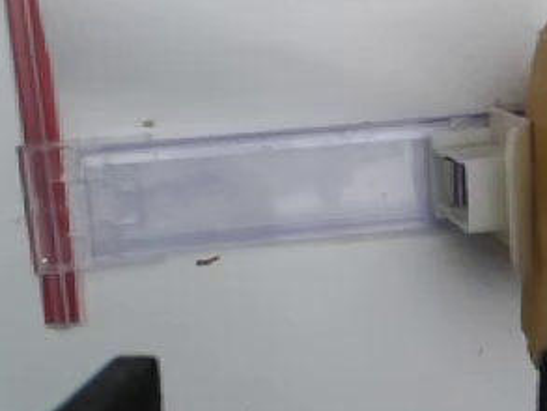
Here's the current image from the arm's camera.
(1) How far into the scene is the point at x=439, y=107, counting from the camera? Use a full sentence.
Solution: The image puts the point at x=439, y=107 at a depth of 27.6 cm.
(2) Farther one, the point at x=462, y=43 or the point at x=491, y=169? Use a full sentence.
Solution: As for the point at x=462, y=43 and the point at x=491, y=169, the farther away is the point at x=462, y=43.
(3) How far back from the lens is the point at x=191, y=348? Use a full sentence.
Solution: The point at x=191, y=348 has a depth from the camera of 29.0 cm.
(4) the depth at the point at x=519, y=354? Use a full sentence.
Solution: The point at x=519, y=354 appears at a camera distance of 29.4 cm.
